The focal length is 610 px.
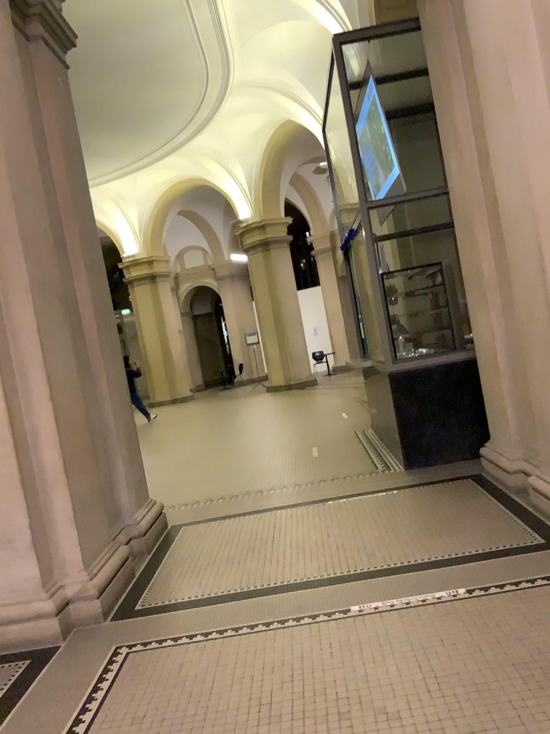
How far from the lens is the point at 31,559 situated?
3.51 m

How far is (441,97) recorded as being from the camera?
4605mm

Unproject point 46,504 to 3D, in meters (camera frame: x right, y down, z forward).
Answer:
(-1.32, 0.84, 3.54)

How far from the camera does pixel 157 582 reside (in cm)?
394

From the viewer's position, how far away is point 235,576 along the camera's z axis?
3.81m

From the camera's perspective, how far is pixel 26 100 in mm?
3914

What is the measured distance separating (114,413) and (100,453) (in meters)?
0.47

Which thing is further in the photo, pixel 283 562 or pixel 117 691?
pixel 283 562

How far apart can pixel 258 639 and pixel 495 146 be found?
124 inches

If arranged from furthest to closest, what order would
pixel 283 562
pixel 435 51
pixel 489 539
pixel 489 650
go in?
pixel 435 51 > pixel 283 562 > pixel 489 539 > pixel 489 650

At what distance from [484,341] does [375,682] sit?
3.01 m

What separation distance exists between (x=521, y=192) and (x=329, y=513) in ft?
8.79

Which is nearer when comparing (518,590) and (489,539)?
(518,590)

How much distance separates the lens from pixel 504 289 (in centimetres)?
439

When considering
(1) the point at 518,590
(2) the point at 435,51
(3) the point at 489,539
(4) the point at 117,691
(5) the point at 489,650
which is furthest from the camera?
(2) the point at 435,51

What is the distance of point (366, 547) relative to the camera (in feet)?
12.8

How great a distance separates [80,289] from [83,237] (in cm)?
53

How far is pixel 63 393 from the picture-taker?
12.3 feet

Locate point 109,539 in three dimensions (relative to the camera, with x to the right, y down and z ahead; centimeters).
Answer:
(-112, 122, 416)

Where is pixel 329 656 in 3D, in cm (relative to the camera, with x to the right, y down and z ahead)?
(24, 131, 268)

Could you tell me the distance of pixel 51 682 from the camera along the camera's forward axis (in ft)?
9.52

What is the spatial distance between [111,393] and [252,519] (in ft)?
4.95

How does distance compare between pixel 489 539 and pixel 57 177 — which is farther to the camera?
pixel 57 177
